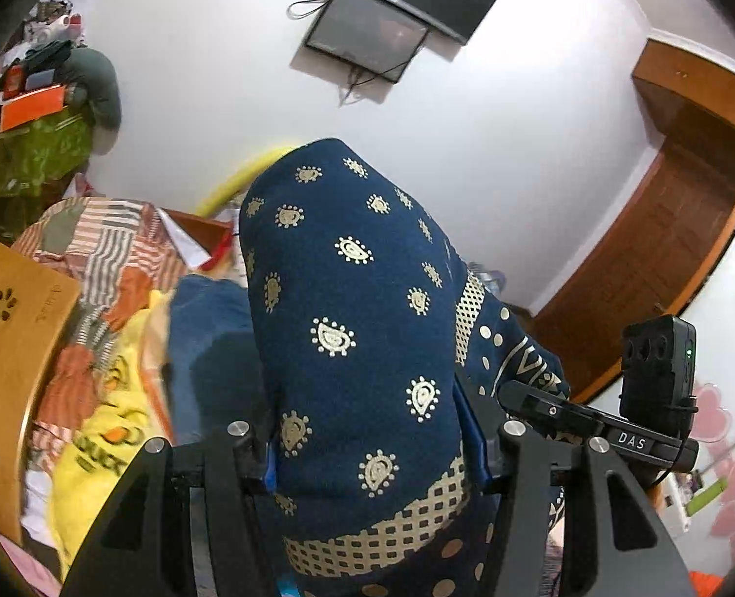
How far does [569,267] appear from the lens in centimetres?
198.5

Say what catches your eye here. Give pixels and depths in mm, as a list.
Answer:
- navy garment (357, 346): 80 mm

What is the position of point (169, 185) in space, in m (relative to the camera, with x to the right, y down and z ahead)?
(-0.883, -0.496, 1.055)

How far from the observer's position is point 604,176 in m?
1.453

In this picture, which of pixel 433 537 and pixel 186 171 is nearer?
pixel 433 537

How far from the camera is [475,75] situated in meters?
0.980

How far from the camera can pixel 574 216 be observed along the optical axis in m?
1.671

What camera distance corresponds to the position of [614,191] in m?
1.558

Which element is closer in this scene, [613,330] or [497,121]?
[497,121]

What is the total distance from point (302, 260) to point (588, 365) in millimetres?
2321

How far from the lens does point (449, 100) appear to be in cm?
105.9

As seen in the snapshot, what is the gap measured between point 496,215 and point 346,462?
5.723 ft

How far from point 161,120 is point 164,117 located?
0.022m

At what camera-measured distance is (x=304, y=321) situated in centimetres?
8.1

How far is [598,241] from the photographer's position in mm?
1762

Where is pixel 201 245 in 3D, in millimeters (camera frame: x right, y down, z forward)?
(-421, -132, 671)

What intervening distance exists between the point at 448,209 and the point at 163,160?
1.401 metres

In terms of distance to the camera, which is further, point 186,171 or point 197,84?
point 186,171
